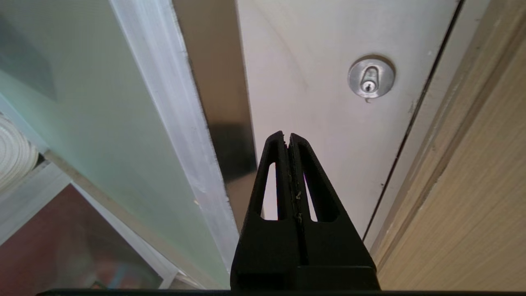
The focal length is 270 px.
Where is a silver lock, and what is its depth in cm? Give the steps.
Location: (371, 72)
Edges: (348, 79), (394, 75)
Size in the image = √((394 - 348)² + (79 - 75)²) = 46 px
True size ≈ 4.8 cm
Distance = focal length × true size / size in the image = 270 × 4.8 / 46 = 28.2 cm
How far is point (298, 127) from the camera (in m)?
0.385
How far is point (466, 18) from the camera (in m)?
0.226
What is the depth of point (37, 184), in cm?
60.9
